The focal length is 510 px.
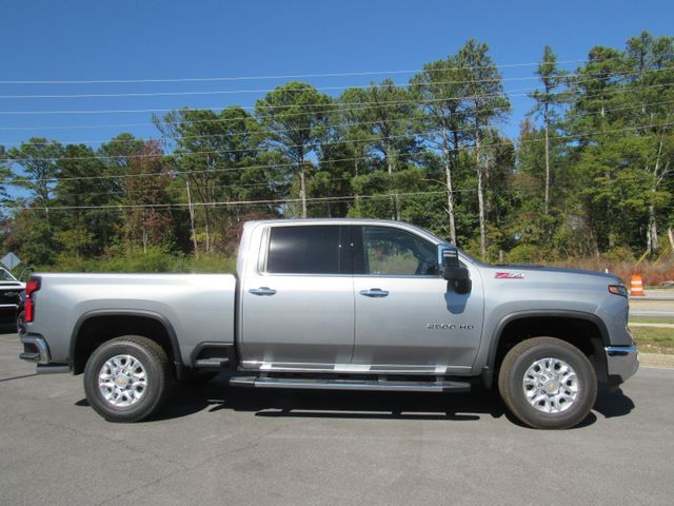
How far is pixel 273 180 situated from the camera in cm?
5553

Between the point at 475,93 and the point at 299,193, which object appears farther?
the point at 299,193

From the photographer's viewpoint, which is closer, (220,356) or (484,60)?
(220,356)

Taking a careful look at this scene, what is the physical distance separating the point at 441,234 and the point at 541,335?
134 ft

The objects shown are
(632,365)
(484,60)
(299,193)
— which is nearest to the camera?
(632,365)

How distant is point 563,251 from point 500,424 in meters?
37.9

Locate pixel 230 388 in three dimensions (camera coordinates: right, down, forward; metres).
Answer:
(-1.40, 1.78, 6.68)

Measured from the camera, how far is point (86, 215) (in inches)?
2611

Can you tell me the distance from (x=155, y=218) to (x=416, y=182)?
1230 inches

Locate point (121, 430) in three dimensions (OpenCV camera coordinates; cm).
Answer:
(-210, 173, 495)

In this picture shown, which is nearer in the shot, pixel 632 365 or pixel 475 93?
pixel 632 365

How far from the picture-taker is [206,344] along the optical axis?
5117 mm

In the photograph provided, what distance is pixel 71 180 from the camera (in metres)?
65.2

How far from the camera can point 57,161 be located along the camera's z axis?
67.0m

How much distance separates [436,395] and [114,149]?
7450 cm

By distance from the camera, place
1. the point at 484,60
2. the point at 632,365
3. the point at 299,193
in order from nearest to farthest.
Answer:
the point at 632,365 → the point at 484,60 → the point at 299,193

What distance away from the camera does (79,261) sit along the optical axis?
38250 mm

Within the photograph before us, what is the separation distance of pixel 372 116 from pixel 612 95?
21370mm

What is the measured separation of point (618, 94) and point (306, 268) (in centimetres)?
4801

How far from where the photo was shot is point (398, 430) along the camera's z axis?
4891mm

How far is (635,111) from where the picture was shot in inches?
1695

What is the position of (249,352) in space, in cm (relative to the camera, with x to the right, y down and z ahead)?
(-89, 101, 514)

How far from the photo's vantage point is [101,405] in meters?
5.14
